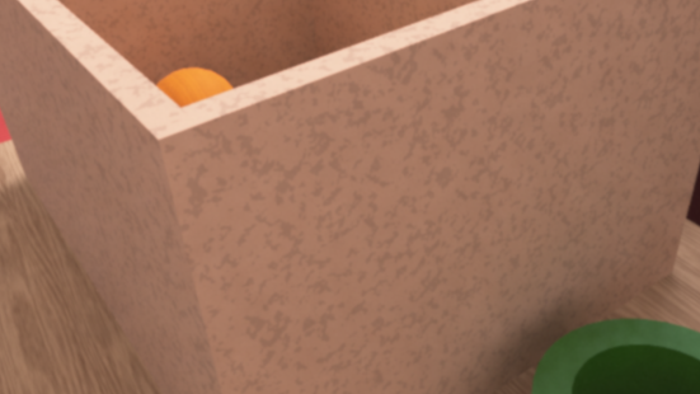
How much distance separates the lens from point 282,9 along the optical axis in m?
0.669

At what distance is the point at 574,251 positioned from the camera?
0.383 m

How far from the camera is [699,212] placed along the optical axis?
754mm

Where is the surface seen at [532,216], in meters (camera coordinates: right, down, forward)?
(0.085, 0.009, 0.345)

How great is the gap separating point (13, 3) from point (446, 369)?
265 mm

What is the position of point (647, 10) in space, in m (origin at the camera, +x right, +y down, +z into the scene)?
(0.129, -0.081, 0.323)

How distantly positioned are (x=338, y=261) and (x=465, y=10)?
4.10 inches

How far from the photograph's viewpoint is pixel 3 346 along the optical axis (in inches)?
17.83

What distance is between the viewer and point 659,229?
1.414ft

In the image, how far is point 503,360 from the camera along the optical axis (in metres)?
0.392

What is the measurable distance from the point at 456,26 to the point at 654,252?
24.8 centimetres

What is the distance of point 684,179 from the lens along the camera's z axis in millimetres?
420

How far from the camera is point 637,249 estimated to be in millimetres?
426

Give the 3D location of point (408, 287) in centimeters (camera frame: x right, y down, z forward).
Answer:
(2.5, 3.8, 31.3)

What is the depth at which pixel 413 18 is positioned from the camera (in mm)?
567
